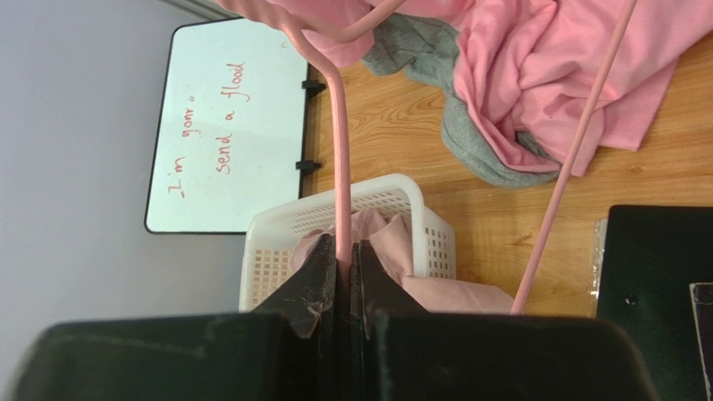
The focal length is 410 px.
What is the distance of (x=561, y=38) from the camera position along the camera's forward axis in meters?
0.33

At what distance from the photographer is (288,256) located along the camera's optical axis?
2.050ft

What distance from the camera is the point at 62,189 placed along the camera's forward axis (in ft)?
2.32

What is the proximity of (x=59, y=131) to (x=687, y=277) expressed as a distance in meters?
0.88

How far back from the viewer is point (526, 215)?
39.8 centimetres

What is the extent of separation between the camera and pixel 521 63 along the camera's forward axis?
350 mm

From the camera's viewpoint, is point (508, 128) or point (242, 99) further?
point (242, 99)

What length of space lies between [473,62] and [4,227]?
757 mm

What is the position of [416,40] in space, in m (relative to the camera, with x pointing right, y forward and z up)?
(0.067, 0.458, 0.179)

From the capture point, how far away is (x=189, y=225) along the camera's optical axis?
70.1 centimetres

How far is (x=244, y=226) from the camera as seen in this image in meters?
0.68

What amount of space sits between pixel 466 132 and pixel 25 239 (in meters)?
0.73

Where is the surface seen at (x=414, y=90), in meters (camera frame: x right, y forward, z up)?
(0.076, 0.545, 0.146)

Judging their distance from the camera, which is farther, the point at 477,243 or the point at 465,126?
the point at 477,243

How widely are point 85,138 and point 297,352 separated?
33.73 inches

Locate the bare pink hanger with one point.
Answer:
[339, 144]

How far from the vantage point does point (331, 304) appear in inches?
3.37
